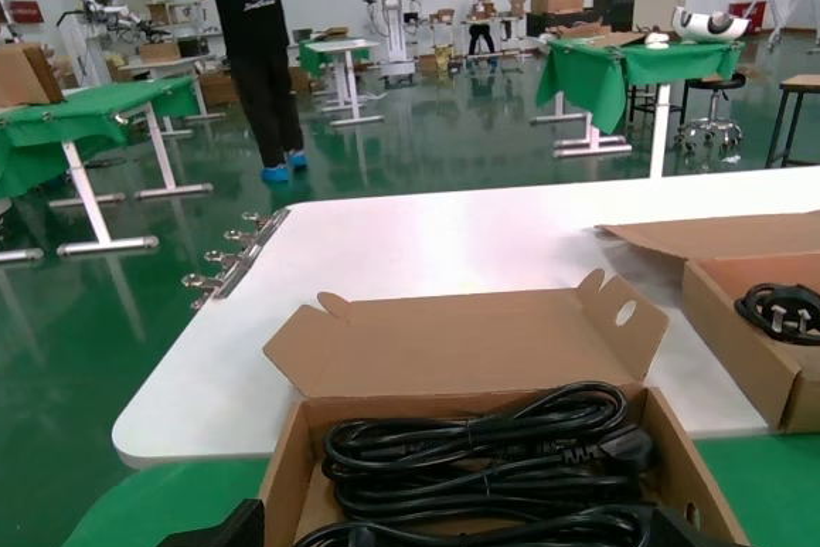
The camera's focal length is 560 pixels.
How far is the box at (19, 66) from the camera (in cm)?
241.1
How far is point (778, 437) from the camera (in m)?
0.36
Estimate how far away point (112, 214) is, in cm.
331.5
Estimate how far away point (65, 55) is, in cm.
504.4
